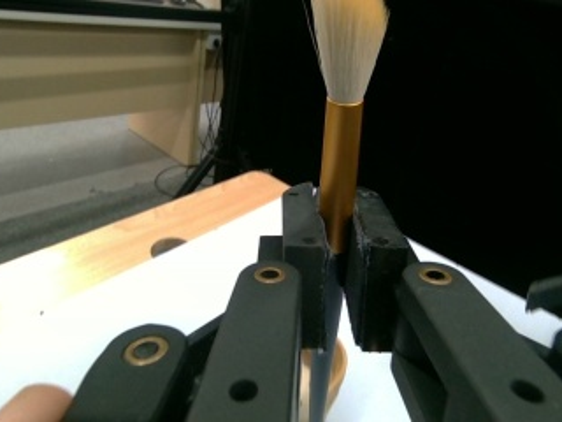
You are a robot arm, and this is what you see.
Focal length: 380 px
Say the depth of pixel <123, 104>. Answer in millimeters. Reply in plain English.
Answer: That's 1614mm.
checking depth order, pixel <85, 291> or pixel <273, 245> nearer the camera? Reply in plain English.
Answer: That would be pixel <273, 245>.
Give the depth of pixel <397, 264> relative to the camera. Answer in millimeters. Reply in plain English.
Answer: The depth is 80mm.
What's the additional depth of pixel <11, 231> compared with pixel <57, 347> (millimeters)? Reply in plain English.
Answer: That's about 1084mm.
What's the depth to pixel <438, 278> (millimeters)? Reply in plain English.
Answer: Roughly 76mm from the viewpoint.
